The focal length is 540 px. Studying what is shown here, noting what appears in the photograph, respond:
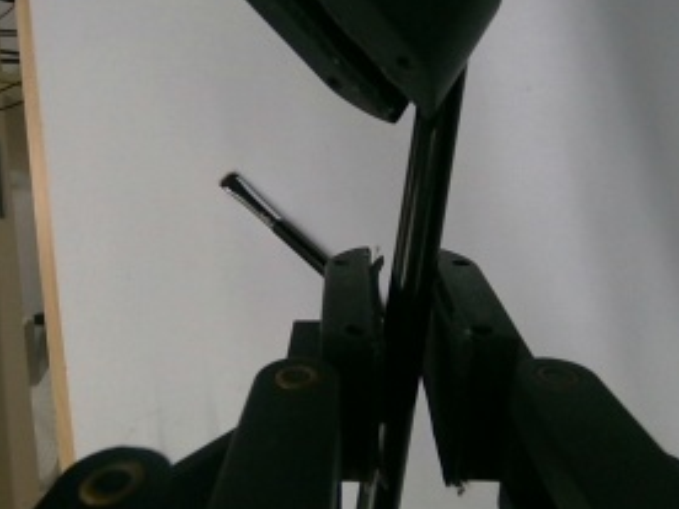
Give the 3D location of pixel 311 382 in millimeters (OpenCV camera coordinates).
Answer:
(-4, 16, 68)

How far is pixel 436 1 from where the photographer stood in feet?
0.241

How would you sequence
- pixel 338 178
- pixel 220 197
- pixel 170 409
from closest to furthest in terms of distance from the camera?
pixel 338 178 → pixel 220 197 → pixel 170 409

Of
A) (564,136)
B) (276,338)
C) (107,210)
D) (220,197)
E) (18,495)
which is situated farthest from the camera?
(18,495)

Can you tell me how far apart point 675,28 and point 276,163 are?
16.0 cm

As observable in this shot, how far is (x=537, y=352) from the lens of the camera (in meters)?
0.166

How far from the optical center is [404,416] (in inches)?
3.39

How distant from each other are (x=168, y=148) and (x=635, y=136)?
0.246m

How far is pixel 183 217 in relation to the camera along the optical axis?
0.301 metres

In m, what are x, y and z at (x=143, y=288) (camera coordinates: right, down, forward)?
(-0.121, 0.021, 0.332)

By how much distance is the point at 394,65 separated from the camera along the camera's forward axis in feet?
0.256

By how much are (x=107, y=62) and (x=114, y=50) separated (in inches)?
0.49

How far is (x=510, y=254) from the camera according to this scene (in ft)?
0.563

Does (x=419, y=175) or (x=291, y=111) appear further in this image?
(x=291, y=111)

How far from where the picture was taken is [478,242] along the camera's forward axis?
179mm

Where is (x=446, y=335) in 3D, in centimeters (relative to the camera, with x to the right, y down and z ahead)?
(1.6, 1.2, 7.9)

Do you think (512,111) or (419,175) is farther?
(512,111)

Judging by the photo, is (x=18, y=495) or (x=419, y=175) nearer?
(x=419, y=175)

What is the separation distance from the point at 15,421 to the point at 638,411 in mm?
1464

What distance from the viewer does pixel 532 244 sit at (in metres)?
0.167

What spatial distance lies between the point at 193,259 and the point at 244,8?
0.433ft

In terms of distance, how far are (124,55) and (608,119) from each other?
30.5 centimetres

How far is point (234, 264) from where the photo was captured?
0.883 feet
